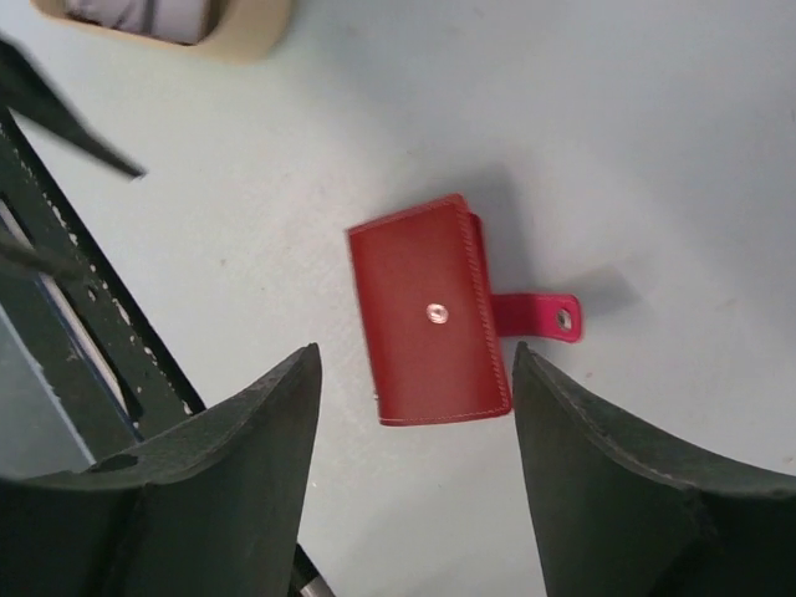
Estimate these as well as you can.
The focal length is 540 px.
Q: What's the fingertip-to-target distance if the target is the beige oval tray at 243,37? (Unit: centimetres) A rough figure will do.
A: 22
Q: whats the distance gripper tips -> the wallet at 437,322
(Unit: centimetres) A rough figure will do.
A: 10
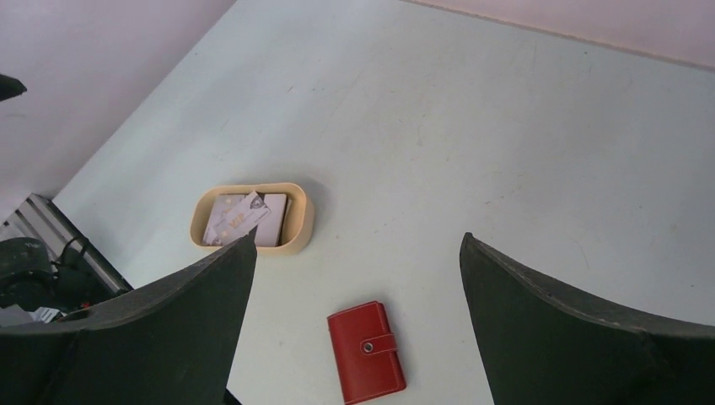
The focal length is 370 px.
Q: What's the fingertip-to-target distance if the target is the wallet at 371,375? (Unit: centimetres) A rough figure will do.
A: 32
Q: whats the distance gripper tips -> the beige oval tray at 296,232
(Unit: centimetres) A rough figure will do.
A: 40
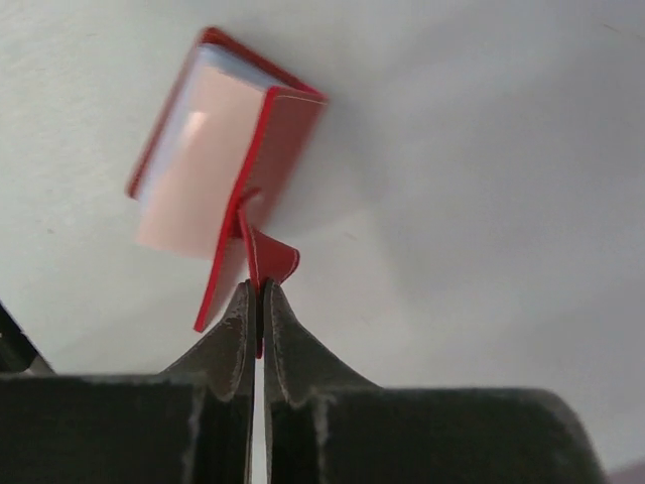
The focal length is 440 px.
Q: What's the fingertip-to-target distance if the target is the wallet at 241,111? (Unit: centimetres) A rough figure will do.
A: 9
